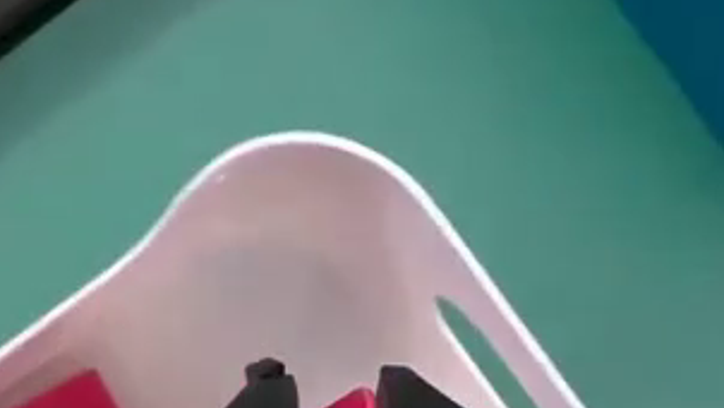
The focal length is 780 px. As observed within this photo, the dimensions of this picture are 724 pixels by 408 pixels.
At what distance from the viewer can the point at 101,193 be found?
182 mm

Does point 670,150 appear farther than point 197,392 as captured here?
Yes

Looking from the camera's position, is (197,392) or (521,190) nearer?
(197,392)

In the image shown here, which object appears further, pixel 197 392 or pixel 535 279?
pixel 535 279

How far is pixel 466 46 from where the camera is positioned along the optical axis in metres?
0.202

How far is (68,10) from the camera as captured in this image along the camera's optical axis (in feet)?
0.606

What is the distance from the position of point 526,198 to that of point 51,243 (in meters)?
0.117

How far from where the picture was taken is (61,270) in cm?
17.9

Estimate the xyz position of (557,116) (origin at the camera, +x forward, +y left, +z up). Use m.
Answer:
(0.205, -0.048, 0.022)

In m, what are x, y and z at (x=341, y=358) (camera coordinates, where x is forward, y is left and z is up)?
(0.180, 0.005, -0.036)

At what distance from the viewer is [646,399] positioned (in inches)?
7.92

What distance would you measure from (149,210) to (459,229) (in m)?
0.076

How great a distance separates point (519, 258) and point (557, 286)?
1.2cm

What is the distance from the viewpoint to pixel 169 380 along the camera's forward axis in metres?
0.169

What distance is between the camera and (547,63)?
0.677ft

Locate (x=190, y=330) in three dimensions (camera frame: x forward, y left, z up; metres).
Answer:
(0.173, 0.039, -0.029)

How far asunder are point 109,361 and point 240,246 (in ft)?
0.130

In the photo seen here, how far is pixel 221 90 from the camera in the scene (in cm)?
18.9

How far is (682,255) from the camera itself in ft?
0.683

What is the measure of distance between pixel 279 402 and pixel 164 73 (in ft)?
0.388
